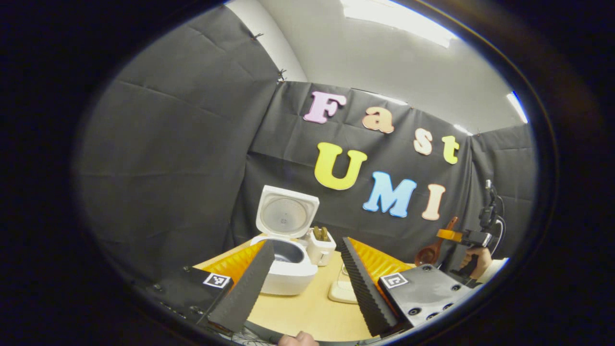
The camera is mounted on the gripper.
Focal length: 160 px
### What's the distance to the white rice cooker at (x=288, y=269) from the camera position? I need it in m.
Close to 0.436 metres.

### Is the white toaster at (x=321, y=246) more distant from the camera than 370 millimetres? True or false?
True.

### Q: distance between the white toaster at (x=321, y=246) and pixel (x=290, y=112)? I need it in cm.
117.5 centimetres or so.

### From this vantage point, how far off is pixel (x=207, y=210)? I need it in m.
Around 0.885 metres.

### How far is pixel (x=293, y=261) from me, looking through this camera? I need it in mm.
It's 592 millimetres away.

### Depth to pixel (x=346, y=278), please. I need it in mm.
Its depth is about 629 millimetres.

